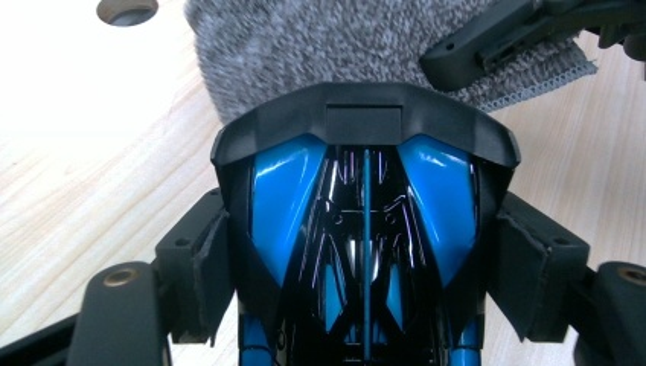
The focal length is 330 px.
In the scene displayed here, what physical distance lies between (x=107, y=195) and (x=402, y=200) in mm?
202

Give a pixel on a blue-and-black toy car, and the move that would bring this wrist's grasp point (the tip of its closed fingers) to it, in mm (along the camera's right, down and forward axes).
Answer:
(364, 229), offset (-1, 3, -42)

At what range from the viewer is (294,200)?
7.2cm

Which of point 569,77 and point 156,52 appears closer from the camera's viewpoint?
point 569,77

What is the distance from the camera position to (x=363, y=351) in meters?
0.071

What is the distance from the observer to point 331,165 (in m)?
0.073

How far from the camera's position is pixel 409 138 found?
7.0 centimetres

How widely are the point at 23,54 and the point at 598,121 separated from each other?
0.463 m

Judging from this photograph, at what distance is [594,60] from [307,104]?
372 mm

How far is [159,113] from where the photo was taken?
9.32 inches

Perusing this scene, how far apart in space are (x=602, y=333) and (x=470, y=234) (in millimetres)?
26

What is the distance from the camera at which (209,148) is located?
22.7 cm

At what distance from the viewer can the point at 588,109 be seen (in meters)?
0.282

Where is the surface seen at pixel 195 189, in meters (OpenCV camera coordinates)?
(-0.082, 0.004, 0.212)

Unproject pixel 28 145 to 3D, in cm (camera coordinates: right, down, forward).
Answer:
(-19.3, -2.5, 21.5)

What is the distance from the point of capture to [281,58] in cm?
13.4

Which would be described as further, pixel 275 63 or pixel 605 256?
pixel 605 256

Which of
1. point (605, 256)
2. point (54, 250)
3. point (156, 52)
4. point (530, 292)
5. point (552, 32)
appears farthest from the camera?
point (156, 52)
